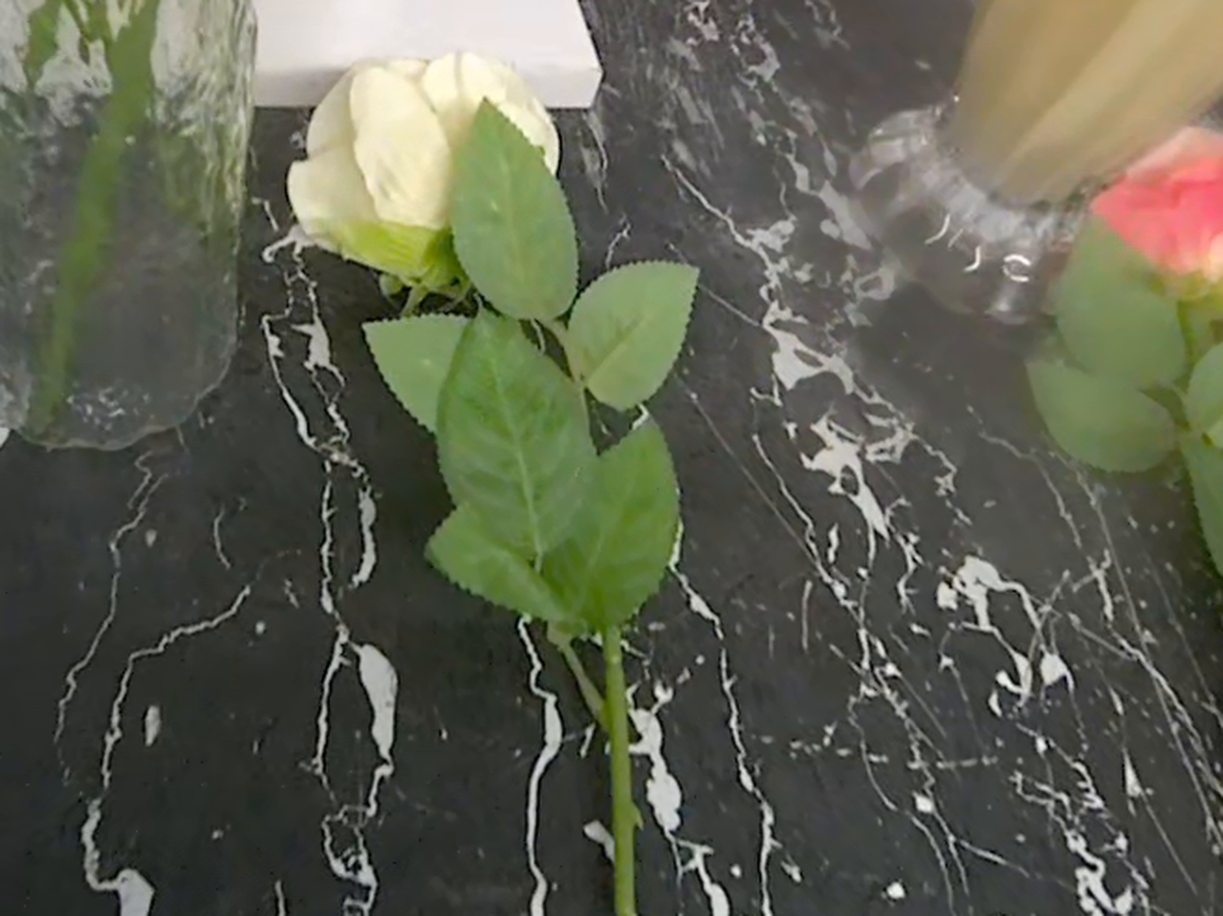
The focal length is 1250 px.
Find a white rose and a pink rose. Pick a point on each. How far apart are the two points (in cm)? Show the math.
White rose: at (367, 188), depth ≈ 36.7 cm
Pink rose: at (1199, 211), depth ≈ 42.9 cm
Gap in the image plane ≈ 27.8 cm
Depth gap = 42.9 - 36.7 = 6.2 cm
Distance = √(gap in the image plane² + depth gap²) = √(27.8² + 6.2²) = 28.5 cm
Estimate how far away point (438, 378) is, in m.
0.33
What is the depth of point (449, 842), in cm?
29.3
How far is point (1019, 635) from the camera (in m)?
0.36
